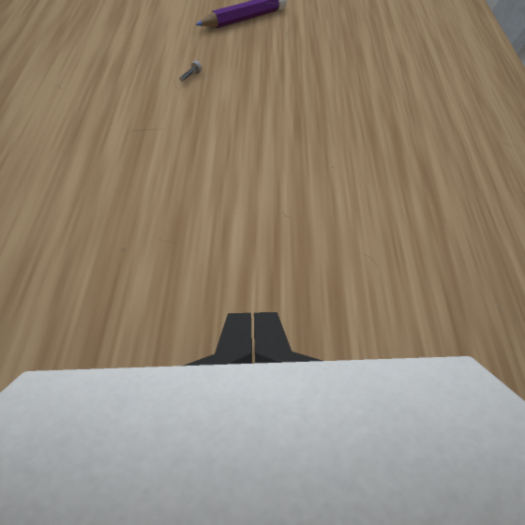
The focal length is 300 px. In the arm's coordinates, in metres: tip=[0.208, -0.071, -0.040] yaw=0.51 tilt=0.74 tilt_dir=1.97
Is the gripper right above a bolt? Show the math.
Bolt: at (192, 70)
Going straight down, the gripper lands at: (247, 338)
Offset right in the picture ≈ -0.035 m
Offset up in the picture ≈ 0.175 m
Picture right, in the arm's axes = (cos(yaw), sin(yaw)) = (cos(0.51), sin(0.51)) = (0.873, 0.488)
Picture up, in the arm's axes = (-sin(yaw), cos(yaw)) = (-0.488, 0.873)
Move = offset right × picture right + offset up × picture up = -0.035 × (0.873, 0.488) + 0.175 × (-0.488, 0.873) = (-0.116, 0.136) m
Target = tip + move = (0.208, -0.071) + (-0.116, 0.136) = (0.092, 0.065) m
Distance to move = √((-0.116)² + 0.136²) = 0.179 m
Lined up (within 0.02 m)? 0.179 ≥ 0.02, so no
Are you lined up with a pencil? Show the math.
Pencil: at (241, 12)
Going straight down, the gripper lands at: (247, 338)
Offset right in the picture ≈ -0.002 m
Offset up in the picture ≈ 0.248 m
Picture right, in the arm's axes = (cos(yaw), sin(yaw)) = (cos(0.51), sin(0.51)) = (0.873, 0.488)
Picture up, in the arm's axes = (-sin(yaw), cos(yaw)) = (-0.488, 0.873)
Move = offset right × picture right + offset up × picture up = -0.002 × (0.873, 0.488) + 0.248 × (-0.488, 0.873) = (-0.123, 0.216) m
Target = tip + move = (0.208, -0.071) + (-0.123, 0.216) = (0.085, 0.145) m
Distance to move = √((-0.123)² + 0.216²) = 0.249 m
Lined up (within 0.02 m)? 0.249 ≥ 0.02, so no
